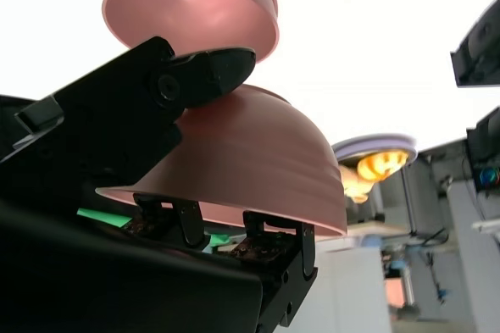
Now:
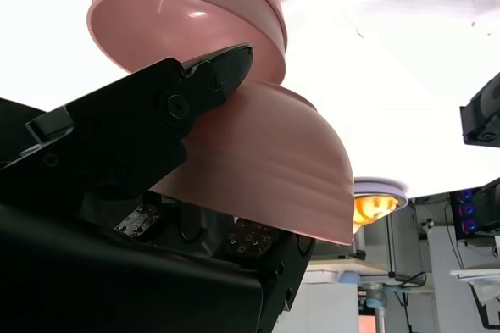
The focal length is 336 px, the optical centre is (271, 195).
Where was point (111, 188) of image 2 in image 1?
on the gripper
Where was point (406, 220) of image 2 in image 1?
[423, 179]
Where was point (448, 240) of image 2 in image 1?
[468, 194]
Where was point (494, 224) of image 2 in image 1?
[489, 155]
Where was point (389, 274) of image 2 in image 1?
[410, 234]
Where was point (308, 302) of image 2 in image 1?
[333, 270]
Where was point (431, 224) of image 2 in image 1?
[450, 180]
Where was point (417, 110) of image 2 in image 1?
[412, 60]
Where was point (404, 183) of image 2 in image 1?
[411, 136]
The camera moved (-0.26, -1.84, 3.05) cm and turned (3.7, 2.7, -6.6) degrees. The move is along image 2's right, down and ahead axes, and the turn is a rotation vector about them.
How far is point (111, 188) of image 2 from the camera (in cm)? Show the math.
Same point in image 1: it moves with the camera, so can't triangulate
Estimated depth ≈ 7.7 cm
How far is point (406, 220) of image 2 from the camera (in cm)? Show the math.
Same point in image 1: (423, 179)
Lens distortion: small
Corrected for the turn = (423, 179) rotated by (-3.7, -2.7, 6.6) degrees = (404, 217)
Disparity in y = 217 - 220 = -3 px, too small to triangulate
Estimated depth ≈ 215.9 cm
